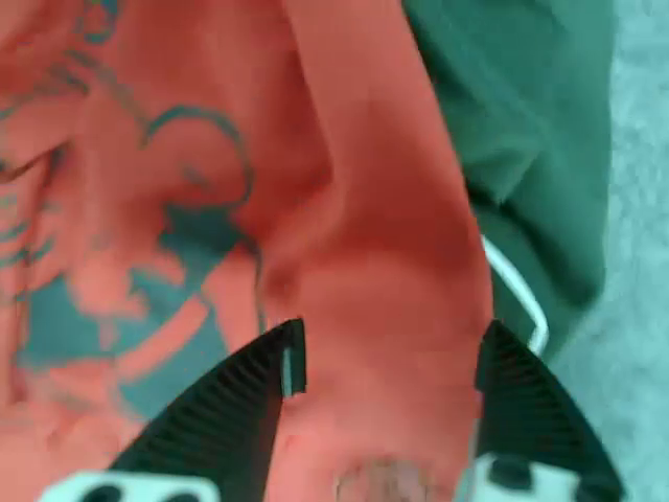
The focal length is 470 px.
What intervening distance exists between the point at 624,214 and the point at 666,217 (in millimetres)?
15

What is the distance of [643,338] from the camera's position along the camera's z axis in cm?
18.3

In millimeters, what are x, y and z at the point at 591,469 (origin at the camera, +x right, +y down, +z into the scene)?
(42, 35, 77)

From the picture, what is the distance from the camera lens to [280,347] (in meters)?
0.11

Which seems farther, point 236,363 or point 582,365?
point 582,365

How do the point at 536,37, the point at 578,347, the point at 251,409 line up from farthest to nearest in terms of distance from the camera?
1. the point at 578,347
2. the point at 536,37
3. the point at 251,409

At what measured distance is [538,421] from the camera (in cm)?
8.8

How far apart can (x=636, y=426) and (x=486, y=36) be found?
0.564ft

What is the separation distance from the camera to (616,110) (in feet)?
0.49

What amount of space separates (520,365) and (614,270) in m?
0.09

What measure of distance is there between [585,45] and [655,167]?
50 millimetres

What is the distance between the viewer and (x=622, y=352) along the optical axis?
0.608 feet

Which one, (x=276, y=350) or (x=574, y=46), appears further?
(x=574, y=46)

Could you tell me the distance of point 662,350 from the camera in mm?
185

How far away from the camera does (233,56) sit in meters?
0.13

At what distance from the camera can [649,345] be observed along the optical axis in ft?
0.60

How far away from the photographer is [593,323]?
0.589ft

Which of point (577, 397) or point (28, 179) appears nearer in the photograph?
point (28, 179)

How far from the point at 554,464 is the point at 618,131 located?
0.389 ft

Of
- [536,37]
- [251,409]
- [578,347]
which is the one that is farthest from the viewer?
[578,347]

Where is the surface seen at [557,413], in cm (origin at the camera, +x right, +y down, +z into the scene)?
(4.2, 3.0, 8.9)

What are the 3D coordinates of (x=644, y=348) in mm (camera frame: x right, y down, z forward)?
(122, 38, 185)
